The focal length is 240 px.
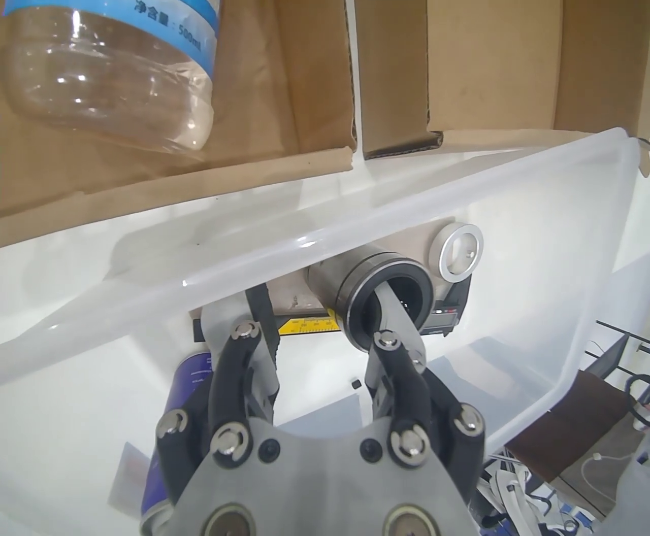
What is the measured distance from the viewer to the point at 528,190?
226 mm

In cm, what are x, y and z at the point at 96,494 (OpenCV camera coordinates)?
(-18.7, 18.0, 17.8)

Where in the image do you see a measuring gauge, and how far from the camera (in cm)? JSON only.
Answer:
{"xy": [303, 325], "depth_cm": 18.0}

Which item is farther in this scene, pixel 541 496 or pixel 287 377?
pixel 541 496

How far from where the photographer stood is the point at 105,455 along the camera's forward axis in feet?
0.553

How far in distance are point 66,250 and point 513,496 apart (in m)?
2.322

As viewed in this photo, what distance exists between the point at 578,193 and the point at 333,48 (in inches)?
13.44

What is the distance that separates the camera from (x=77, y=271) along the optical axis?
0.412 feet

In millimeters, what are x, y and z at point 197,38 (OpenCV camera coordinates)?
(-39, -76, 71)

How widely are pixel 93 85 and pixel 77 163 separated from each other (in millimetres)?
66

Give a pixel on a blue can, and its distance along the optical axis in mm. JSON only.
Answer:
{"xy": [189, 377], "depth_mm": 145}

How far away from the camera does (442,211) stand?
0.254 feet

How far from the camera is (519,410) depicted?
0.181 m

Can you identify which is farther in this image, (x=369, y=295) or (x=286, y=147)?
(x=286, y=147)

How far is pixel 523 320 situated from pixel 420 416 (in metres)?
0.336

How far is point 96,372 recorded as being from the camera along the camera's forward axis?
14.7 cm

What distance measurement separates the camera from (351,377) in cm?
22.9

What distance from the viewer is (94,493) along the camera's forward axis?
0.580 feet

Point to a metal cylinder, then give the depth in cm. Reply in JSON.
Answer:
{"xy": [325, 271], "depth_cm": 13.0}

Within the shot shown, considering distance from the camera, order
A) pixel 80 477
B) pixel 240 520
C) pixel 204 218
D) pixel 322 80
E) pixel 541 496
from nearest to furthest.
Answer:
pixel 240 520, pixel 322 80, pixel 204 218, pixel 80 477, pixel 541 496

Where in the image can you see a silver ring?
(460,252)
